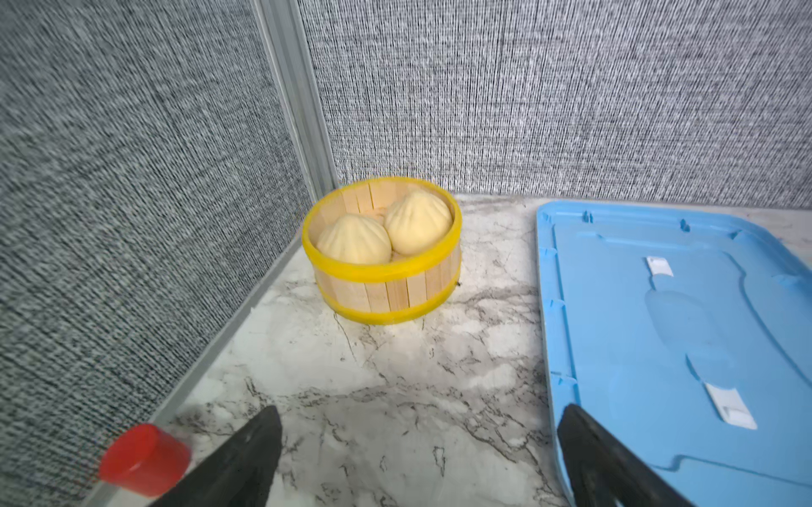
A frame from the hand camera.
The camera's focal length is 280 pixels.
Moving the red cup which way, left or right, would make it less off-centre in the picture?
right
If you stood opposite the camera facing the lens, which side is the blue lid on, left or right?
left
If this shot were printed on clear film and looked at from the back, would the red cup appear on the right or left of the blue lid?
right
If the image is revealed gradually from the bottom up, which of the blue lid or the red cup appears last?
the blue lid
